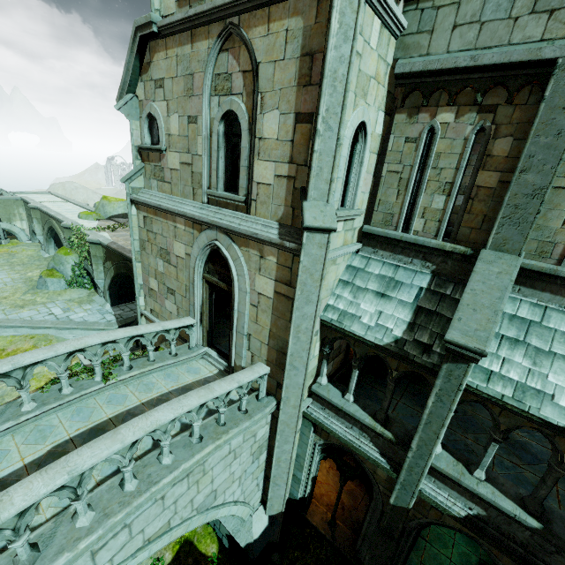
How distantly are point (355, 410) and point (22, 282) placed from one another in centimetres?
2788

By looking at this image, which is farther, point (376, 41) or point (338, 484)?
point (338, 484)

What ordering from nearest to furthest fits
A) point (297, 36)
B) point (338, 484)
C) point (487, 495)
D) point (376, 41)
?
1. point (297, 36)
2. point (376, 41)
3. point (487, 495)
4. point (338, 484)

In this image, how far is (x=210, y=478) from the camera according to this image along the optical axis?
637 centimetres

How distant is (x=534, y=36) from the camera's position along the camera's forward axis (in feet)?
16.1

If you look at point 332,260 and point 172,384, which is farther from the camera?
point 172,384

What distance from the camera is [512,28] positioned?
5.06m

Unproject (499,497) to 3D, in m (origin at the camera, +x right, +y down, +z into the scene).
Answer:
(4.55, 4.51, 5.93)

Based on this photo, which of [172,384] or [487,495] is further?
[172,384]

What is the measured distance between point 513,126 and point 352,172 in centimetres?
312

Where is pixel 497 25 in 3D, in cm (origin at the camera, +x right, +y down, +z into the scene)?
(394, -471, 517)

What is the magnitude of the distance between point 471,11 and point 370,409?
9.06 metres

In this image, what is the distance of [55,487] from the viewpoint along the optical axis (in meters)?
3.65

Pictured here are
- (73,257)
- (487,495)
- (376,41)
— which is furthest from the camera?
(73,257)

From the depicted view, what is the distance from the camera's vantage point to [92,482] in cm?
507

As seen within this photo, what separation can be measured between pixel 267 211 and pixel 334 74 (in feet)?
9.41

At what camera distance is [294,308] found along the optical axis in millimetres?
6195

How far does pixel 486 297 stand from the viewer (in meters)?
5.61

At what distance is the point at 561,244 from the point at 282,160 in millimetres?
5745

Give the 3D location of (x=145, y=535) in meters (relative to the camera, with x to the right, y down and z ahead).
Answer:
(-2.54, 4.69, 5.23)

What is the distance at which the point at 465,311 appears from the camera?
5.65m

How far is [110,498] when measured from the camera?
4.61m

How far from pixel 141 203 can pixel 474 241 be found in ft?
32.5
